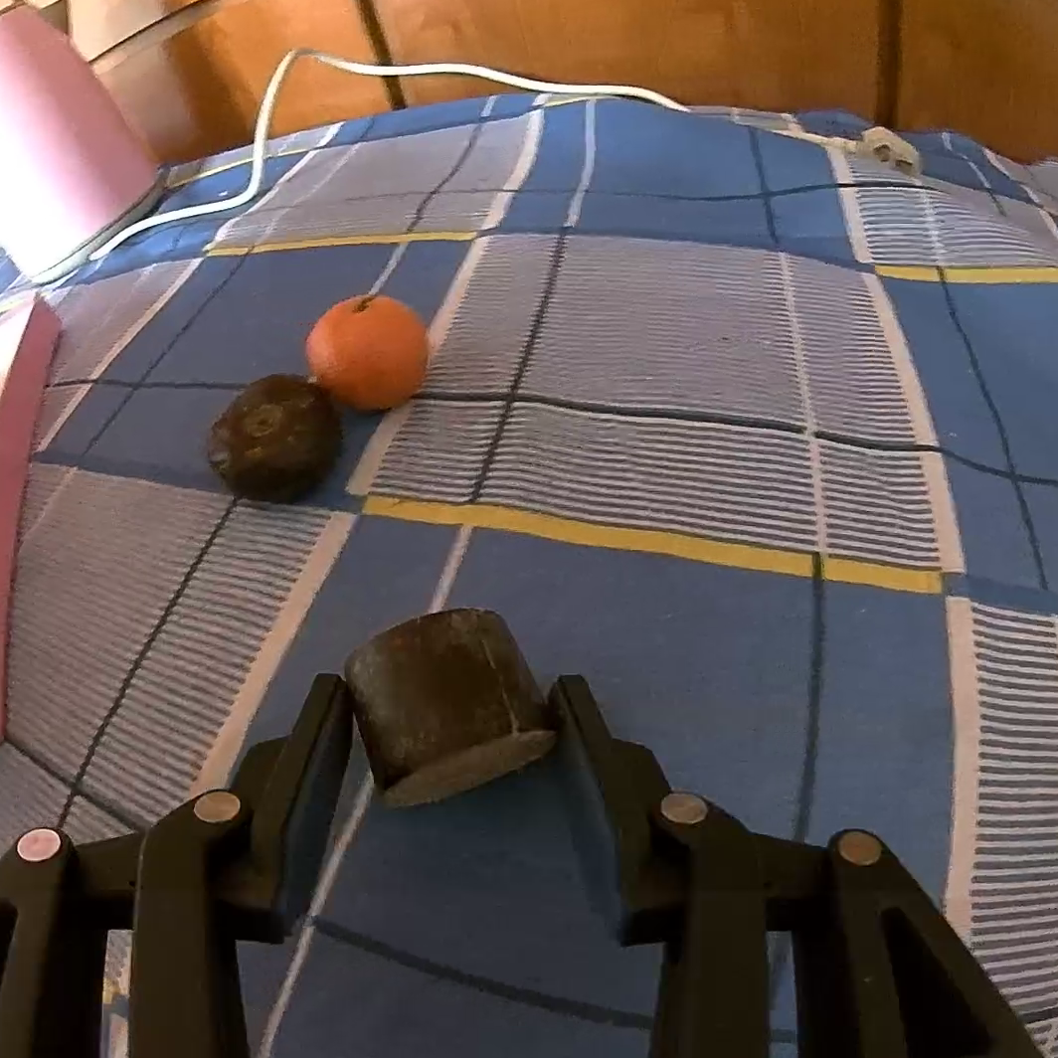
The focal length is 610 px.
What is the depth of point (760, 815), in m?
0.10
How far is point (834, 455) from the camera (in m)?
0.15
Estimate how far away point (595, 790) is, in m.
0.08
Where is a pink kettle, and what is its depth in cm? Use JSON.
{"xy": [33, 131], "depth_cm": 30.6}
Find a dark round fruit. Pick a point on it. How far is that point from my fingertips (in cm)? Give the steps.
Where the fingertips would meet: pixel (454, 695), depth: about 12.9 cm
Dark round fruit: pixel (275, 440), depth: about 17.1 cm
Ahead = object depth - fingertip depth = 17.1 - 12.9 = 4.2 cm
Right of the fingertips: about -5.1 cm
Down from the fingertips: about -6.1 cm
Straight-line distance = sqrt(ahead^2 + right^2 + down^2) = sqrt(4.2^2 + (-5.1)^2 + (-6.1)^2) = 9.0 cm
